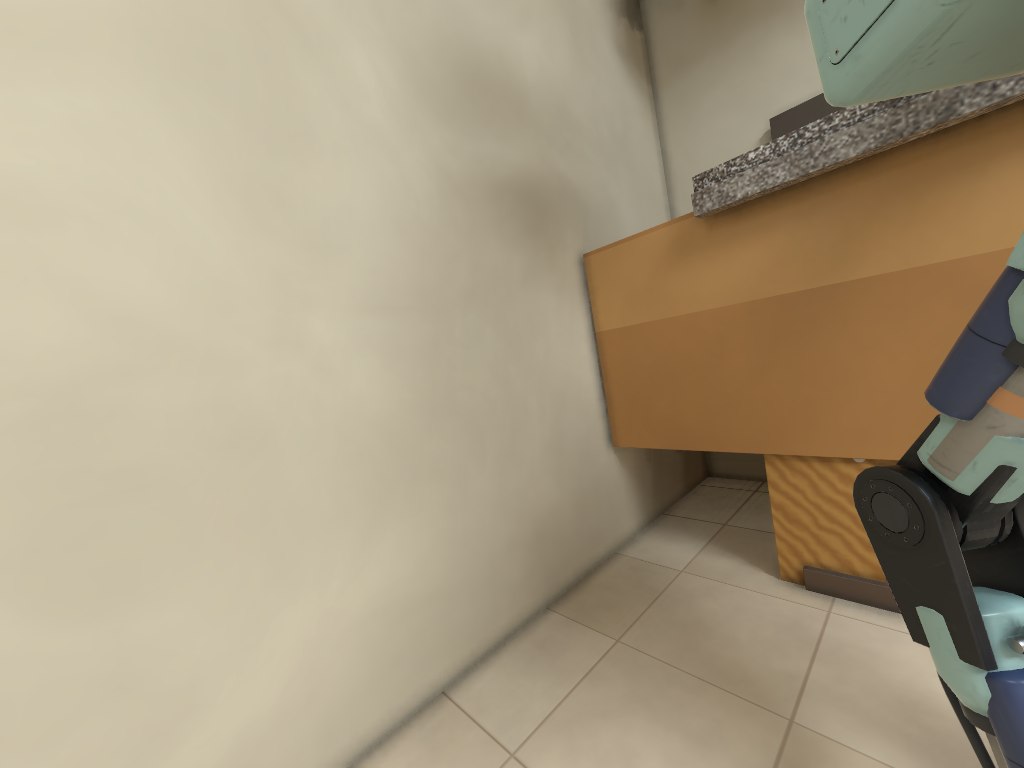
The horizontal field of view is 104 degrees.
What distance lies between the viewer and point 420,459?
77.2 centimetres

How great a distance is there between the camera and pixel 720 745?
0.581m

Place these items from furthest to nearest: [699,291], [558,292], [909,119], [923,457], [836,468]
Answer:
[558,292], [699,291], [836,468], [909,119], [923,457]

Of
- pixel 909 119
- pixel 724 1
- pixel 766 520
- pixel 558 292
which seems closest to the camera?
pixel 909 119

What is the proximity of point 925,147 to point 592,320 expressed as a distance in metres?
0.713

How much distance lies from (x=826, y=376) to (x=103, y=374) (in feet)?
3.819

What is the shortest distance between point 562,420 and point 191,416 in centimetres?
76.9

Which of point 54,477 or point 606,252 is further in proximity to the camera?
point 606,252

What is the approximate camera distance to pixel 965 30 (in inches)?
9.54

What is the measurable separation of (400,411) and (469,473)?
0.673 feet

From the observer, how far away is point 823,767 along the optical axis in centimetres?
53.1

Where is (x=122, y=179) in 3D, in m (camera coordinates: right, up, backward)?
(-0.502, 0.264, -0.517)

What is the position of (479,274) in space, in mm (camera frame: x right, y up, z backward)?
(-73, 247, -905)

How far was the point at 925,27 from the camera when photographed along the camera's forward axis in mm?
236

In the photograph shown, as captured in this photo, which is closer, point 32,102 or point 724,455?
point 32,102

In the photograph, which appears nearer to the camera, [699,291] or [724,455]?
[699,291]

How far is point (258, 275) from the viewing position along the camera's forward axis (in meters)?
0.612

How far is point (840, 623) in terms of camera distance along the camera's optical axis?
0.767 meters

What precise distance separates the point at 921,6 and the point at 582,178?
1.052m

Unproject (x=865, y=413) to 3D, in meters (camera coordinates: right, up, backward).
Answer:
(0.670, -0.056, -0.760)

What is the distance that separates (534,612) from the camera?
0.941m

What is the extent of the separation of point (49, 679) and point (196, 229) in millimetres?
564

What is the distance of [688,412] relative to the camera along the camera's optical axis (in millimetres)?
1007
